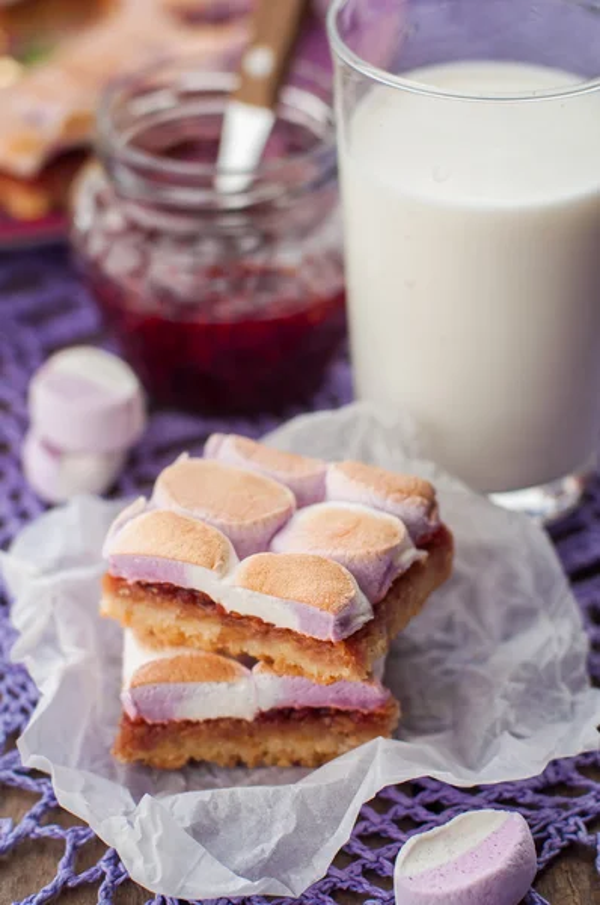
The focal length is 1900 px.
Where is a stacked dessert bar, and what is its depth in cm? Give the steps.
Location: (266, 604)
Edge pixels: (118, 754), (395, 474)
Size in pixels = √((395 - 118)² + (754 - 474)²) = 394 px
True size ≈ 7.9 cm
Depth = focal length · true size / size in pixels = 1900 · 7.9 / 394 = 38.1 cm
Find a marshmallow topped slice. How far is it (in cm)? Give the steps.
Location: (225, 688)
Edge pixels: (125, 679), (388, 700)
Size in pixels = √((388 - 125)² + (700 - 679)²) = 264 px
True size ≈ 5.2 cm
Depth = focal length · true size / size in pixels = 1900 · 5.2 / 264 = 37.4 cm
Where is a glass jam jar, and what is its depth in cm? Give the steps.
Location: (214, 245)
Edge pixels: (172, 64), (254, 411)
Size in pixels = √((254 - 172)² + (411 - 64)²) = 357 px
True size ≈ 8.8 cm
Depth = focal length · true size / size in pixels = 1900 · 8.8 / 357 = 46.8 cm
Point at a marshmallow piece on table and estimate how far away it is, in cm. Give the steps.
Location: (468, 862)
Edge pixels: (394, 880), (534, 846)
Size in pixels = √((534 - 394)² + (880 - 846)²) = 144 px
True size ≈ 2.7 cm
Depth = focal length · true size / size in pixels = 1900 · 2.7 / 144 = 35.6 cm
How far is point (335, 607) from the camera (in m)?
0.361
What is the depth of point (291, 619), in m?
0.368
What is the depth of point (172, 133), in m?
0.501
